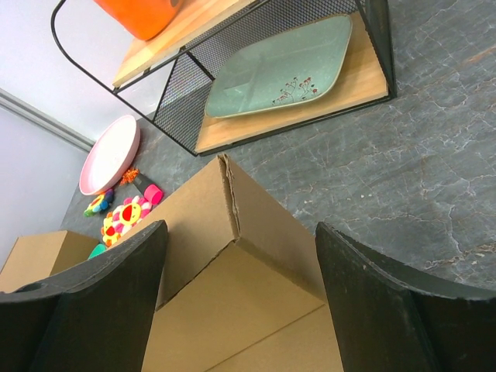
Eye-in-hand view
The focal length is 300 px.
From the hand's current position, the glazed teal tray near (291,67) is to the right.
The distance from the fingertips to the orange mug near (143,17) is 29.4 cm.
Along the gripper's pointing direction, the glazed teal tray near (291,67) lies ahead of the fingertips by 30.1 cm.
